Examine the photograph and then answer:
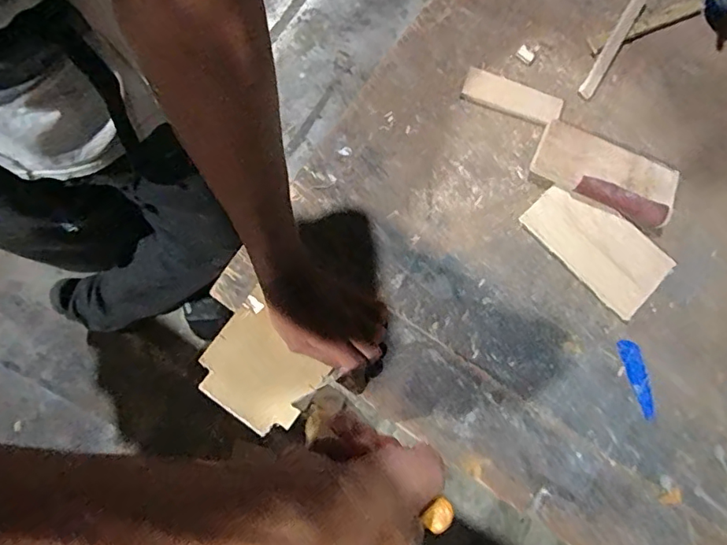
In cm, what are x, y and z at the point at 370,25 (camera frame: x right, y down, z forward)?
(1.7, -70.1, 149.0)

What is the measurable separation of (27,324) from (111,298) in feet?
1.41

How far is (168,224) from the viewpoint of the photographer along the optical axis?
0.74 meters

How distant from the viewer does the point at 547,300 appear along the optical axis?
556 millimetres

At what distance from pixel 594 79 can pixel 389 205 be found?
284 millimetres

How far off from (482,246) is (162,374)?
96.7cm

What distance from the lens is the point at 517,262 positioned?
56.3 centimetres

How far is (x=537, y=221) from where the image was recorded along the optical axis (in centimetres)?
56.5

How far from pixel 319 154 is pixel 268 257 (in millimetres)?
168

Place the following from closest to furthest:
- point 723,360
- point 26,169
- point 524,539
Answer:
point 26,169
point 723,360
point 524,539

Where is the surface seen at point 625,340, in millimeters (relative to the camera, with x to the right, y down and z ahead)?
(271, 71, 547)

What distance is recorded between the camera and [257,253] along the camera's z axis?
0.46m

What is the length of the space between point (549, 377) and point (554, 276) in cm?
10.6

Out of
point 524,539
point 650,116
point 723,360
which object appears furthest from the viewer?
point 524,539

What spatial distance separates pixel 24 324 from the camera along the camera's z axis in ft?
4.15

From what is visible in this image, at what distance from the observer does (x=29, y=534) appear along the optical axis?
18.2 cm

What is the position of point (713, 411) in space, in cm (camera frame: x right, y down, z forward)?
(35.3, 14.1, 53.6)

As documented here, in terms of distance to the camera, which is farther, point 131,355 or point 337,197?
point 131,355

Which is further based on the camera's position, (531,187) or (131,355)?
(131,355)

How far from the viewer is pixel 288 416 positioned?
0.51 metres

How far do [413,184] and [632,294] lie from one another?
257 millimetres

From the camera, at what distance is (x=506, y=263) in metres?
0.56

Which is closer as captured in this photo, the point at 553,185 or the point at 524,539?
the point at 553,185
